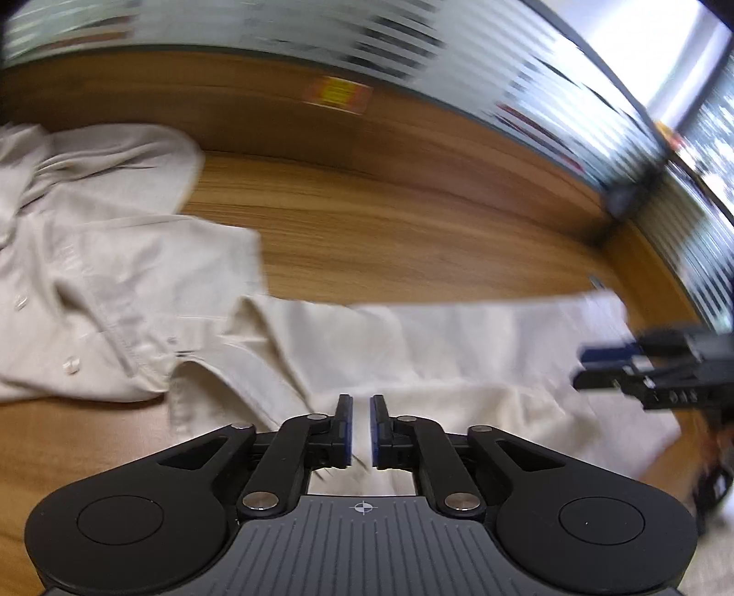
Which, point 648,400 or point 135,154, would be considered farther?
point 135,154

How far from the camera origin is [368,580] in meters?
0.040

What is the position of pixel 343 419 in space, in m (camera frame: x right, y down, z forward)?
(-0.007, 0.034, 0.104)

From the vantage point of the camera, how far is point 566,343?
38.7cm

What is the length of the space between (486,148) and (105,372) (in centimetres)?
53.2

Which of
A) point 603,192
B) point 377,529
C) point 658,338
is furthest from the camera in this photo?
point 603,192

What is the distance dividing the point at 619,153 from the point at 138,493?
0.788 m

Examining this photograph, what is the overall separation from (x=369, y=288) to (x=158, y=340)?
0.609 feet

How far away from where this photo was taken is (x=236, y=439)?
0.263ft

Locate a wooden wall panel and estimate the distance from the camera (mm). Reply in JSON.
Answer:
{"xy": [367, 138], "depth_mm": 411}

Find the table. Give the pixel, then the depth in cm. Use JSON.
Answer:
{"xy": [413, 239], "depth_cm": 39.2}

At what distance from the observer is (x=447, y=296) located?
34.9cm

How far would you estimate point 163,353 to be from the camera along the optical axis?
196mm

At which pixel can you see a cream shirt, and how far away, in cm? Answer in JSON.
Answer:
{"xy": [413, 349], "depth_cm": 28.0}

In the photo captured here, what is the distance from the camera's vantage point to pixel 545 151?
18.87 inches

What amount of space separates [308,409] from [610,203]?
2.490ft

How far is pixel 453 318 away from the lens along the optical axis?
0.320 metres

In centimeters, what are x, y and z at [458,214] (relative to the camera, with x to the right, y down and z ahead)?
(13.8, -14.3, 47.9)

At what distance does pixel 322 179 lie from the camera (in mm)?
404

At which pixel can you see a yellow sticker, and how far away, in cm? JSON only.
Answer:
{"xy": [336, 94], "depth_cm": 35.3}

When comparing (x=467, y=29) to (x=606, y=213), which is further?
(x=606, y=213)
